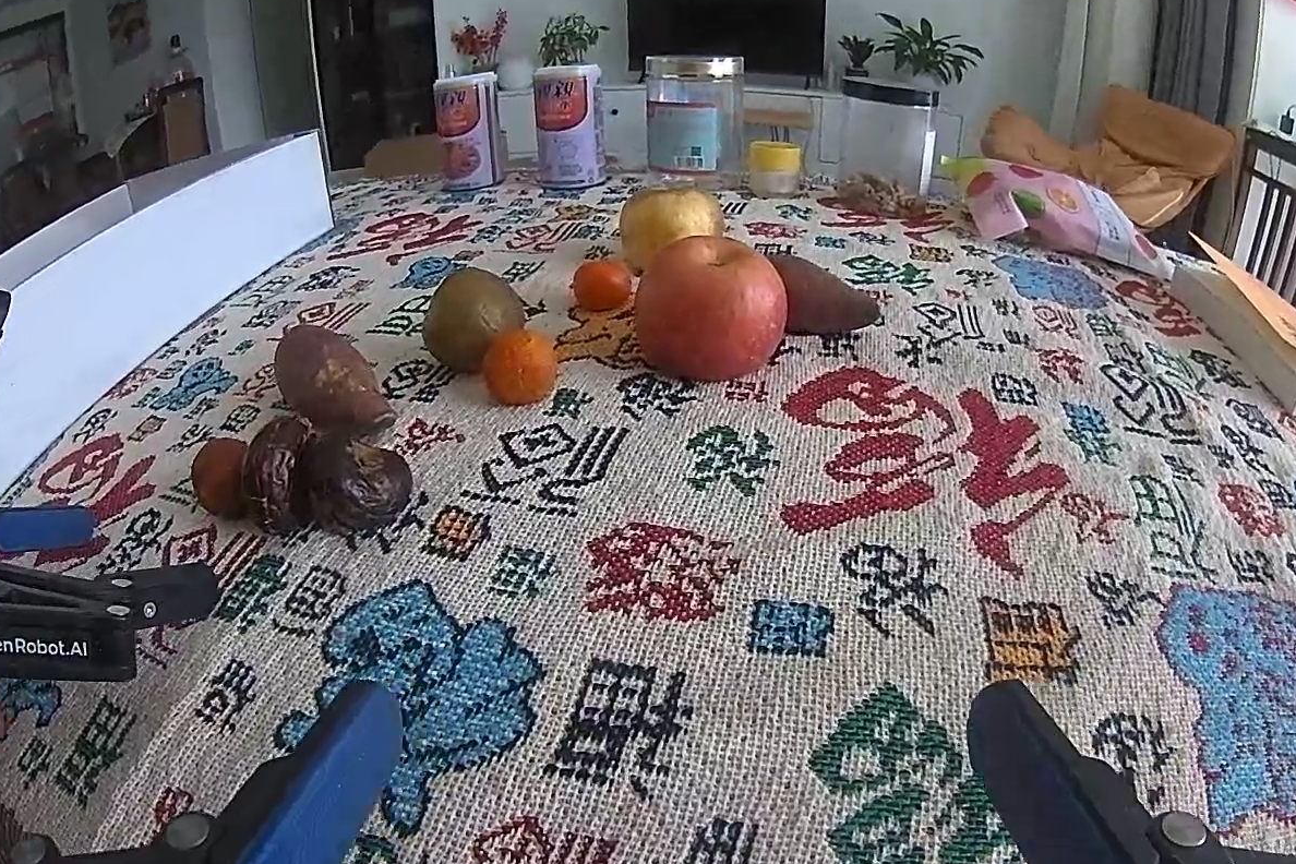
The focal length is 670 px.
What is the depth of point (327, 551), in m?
0.214
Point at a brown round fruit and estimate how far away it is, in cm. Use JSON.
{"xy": [218, 466], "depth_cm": 21.2}
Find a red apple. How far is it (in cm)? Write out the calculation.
Position in the image: (709, 303)
Opposite edges: (635, 308), (786, 308)
Apparent size = 786 - 635 = 151 px
Real size ≈ 6.5 cm
Depth = focal length × real size / apparent size = 670 × 6.5 / 151 = 28.8 cm
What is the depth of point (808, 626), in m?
0.192
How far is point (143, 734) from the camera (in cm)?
14.7
